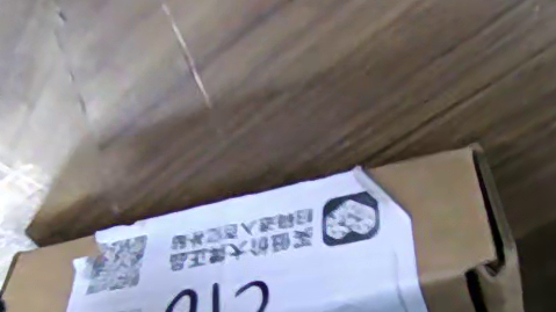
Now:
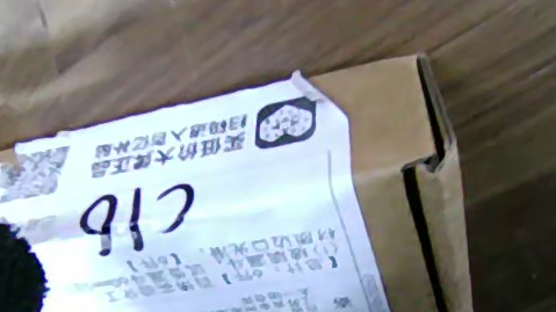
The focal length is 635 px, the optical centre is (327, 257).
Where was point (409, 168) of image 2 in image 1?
moved
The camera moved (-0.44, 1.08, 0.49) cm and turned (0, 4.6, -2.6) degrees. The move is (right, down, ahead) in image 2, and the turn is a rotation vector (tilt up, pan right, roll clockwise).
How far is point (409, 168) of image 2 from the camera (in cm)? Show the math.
Match in image 1: it moved, so can't triangulate
Estimated depth ≈ 9.8 cm
